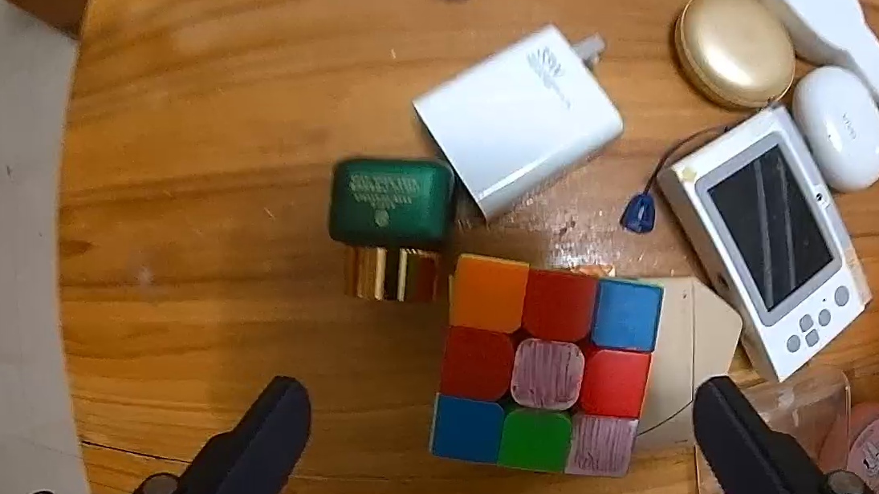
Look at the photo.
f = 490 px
1. If paint floods the photo upward from the bottom, does the gold compact stay clear of it longer than the multicoloured puzzle cube at <548, 358>?
Yes
2. Is the x-value of the multicoloured puzzle cube at <548, 358> larger than that of the gold compact in the image?
No
3. If this photo were mirrored left to right, would the part of the beige box at <697, 350> end up on the right half?
No
4. Seen from the camera, is the motion right or left when the hand shifts sideways from where the multicoloured puzzle cube at <548, 358> is to where the gold compact is?
Right
5. Looking from the bottom of the picture upward, is the multicoloured puzzle cube at <548, 358> seen later than the white charger?
No
